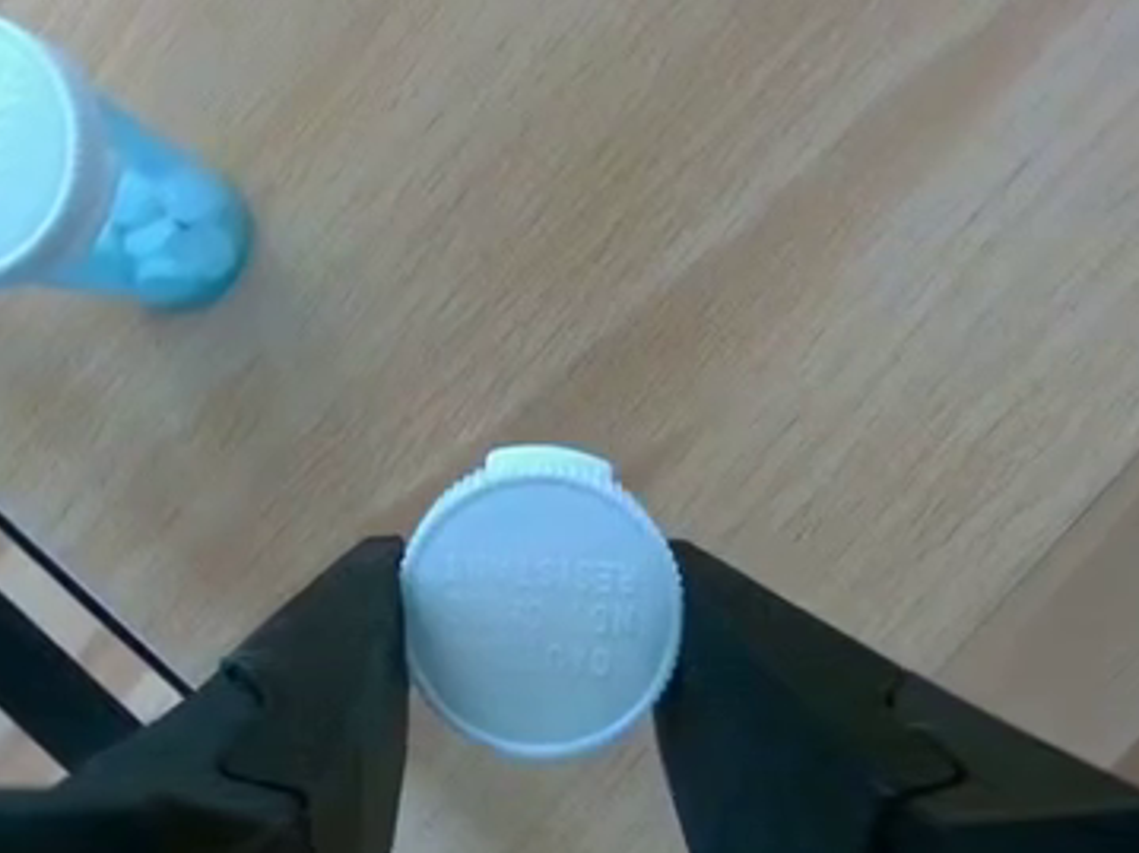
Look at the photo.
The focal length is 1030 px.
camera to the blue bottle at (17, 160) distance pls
approximately 9.5cm
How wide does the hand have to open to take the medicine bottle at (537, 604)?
approximately 2.7cm
